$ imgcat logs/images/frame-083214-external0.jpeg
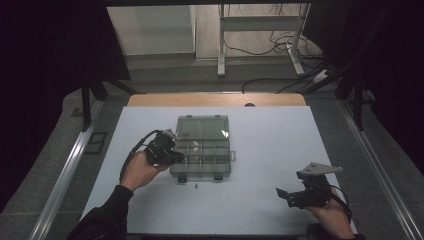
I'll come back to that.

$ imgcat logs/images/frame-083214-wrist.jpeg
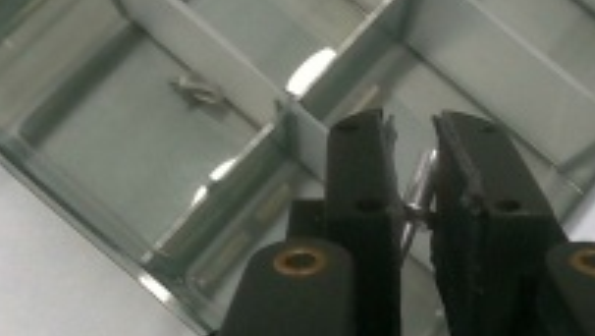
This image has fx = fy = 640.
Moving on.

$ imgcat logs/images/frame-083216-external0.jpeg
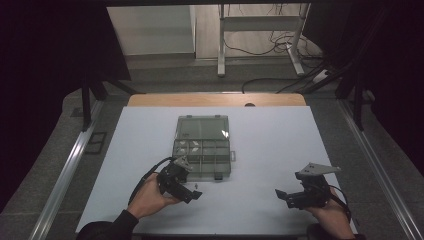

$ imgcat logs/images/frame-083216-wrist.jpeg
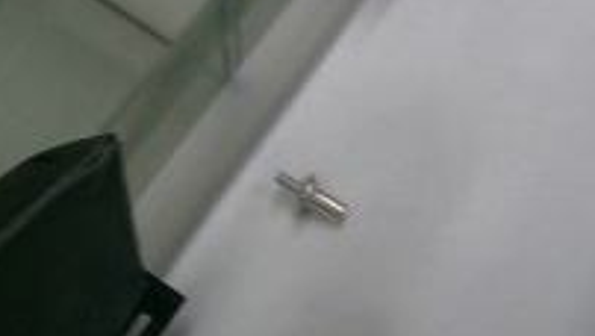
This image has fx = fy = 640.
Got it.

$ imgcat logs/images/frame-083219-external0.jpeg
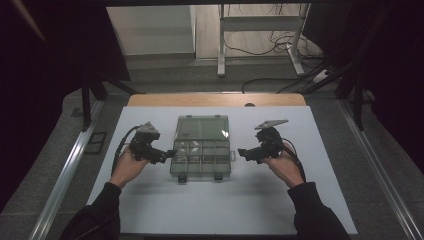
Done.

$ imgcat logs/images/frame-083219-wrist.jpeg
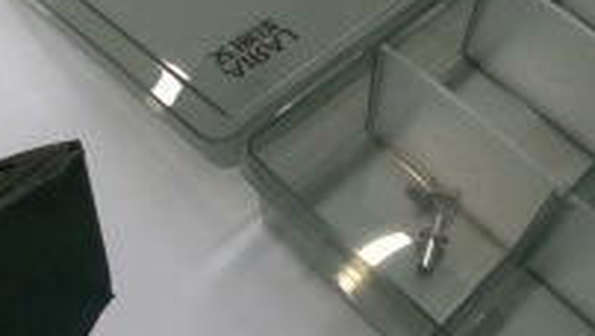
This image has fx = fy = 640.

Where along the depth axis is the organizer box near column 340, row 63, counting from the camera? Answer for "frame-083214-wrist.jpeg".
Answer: 158 mm
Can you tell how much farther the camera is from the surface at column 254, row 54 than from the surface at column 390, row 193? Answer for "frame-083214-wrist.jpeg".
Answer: 104 mm
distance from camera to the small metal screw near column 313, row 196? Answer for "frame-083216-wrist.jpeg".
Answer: 142 mm
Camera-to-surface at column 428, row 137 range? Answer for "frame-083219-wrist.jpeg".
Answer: 184 mm
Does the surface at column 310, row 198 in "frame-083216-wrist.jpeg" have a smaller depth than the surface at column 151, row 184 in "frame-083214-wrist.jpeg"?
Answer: Yes
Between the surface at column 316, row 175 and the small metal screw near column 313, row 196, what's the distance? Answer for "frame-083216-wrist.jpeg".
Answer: 6 mm
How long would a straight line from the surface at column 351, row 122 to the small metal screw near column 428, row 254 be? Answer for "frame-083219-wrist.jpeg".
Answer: 52 mm
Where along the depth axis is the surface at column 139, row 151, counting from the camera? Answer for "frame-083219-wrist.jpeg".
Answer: 207 mm
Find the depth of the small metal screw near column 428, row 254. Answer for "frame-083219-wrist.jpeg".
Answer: 184 mm
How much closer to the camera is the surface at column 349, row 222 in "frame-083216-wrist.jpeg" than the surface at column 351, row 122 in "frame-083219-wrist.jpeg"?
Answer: 68 mm
